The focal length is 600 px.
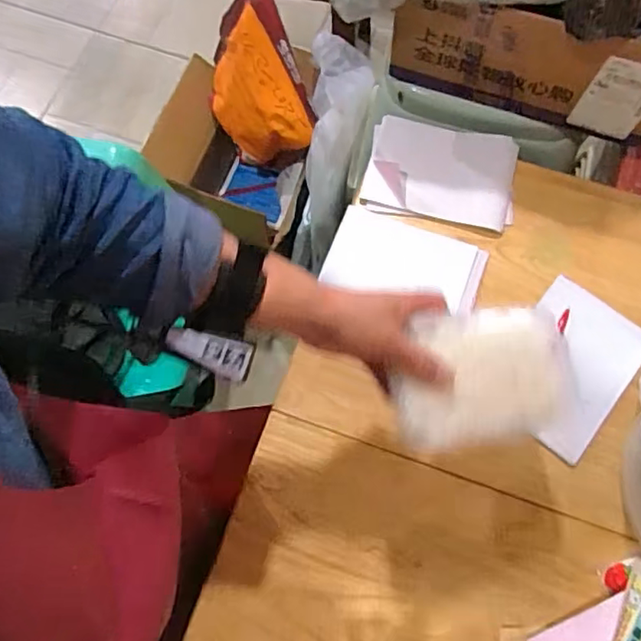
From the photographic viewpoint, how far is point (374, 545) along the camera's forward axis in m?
0.60

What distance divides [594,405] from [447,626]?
0.26 m

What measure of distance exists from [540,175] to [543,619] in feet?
1.60

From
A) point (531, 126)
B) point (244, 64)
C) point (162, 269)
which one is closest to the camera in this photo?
point (162, 269)

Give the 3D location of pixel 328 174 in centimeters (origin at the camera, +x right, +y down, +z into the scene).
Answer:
(1.5, -25.0, 100.1)

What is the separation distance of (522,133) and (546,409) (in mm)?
444

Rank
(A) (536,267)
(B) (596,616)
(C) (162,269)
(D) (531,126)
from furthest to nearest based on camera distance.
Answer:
(D) (531,126), (A) (536,267), (B) (596,616), (C) (162,269)

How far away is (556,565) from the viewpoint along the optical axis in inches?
23.04

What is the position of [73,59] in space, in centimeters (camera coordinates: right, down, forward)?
(-71.5, -76.5, 174.1)

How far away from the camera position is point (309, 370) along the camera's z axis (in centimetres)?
64.6

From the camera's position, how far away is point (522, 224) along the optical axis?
27.28 inches

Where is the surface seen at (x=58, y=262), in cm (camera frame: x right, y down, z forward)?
(-16.1, -3.7, 37.9)

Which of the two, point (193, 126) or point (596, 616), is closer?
point (596, 616)

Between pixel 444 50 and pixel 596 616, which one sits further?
pixel 444 50

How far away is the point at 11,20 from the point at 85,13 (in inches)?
8.00

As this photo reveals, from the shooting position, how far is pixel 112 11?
1.75 metres

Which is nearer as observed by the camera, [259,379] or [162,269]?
[162,269]

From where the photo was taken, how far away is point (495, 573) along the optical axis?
1.921 ft

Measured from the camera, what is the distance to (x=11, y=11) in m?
1.74

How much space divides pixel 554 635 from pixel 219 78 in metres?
1.11

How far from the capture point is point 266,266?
1.492 ft

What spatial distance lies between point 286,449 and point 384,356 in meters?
0.20

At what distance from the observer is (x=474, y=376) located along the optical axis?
493 millimetres
